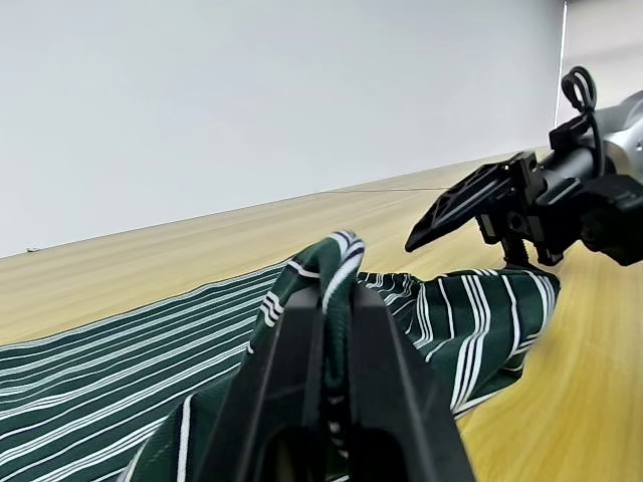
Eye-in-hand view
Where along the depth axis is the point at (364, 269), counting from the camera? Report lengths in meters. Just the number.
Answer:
0.374
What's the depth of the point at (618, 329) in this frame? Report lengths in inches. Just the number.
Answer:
8.5
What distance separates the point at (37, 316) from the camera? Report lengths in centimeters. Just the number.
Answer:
33.0
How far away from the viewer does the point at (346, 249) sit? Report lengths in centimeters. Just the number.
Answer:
9.0
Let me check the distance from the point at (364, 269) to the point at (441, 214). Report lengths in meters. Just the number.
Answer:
0.178
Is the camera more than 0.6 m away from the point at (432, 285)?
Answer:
No.
